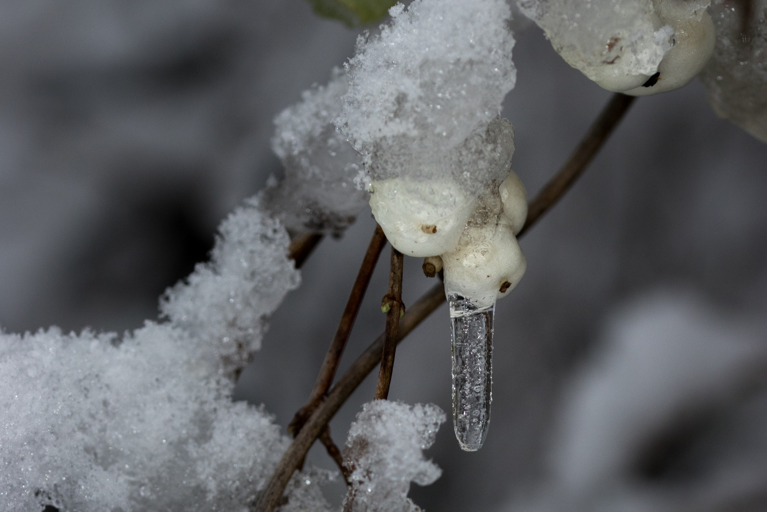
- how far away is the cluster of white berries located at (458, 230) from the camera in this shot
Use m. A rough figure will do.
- 0.10 m.
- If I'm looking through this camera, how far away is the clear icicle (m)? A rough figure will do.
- 0.11 m.
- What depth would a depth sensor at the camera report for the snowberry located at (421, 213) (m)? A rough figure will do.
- 0.10 m.
